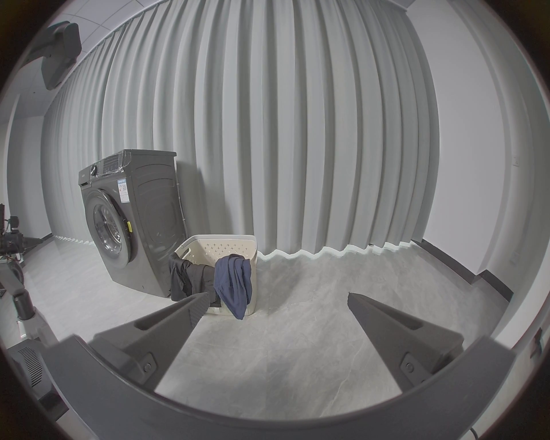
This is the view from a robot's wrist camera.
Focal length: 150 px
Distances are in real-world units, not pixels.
how far point (x=324, y=168) from point (x=221, y=121)
=> 82.1 centimeters.
From the camera, how far is point (x=221, y=121)?
=> 93.1 centimeters.
How far away does point (x=314, y=173) sit from the point where this was shot?
=> 101.9 centimeters.
Guess how far point (x=373, y=261) is from the lens.
=> 108.2 centimeters.
Point (x=324, y=168) and point (x=234, y=221): which of them is farther from the lens?
=> Point (x=234, y=221).
From the camera's point of view, which is nearer: point (x=257, y=111) or point (x=393, y=214)?
=> Point (x=257, y=111).
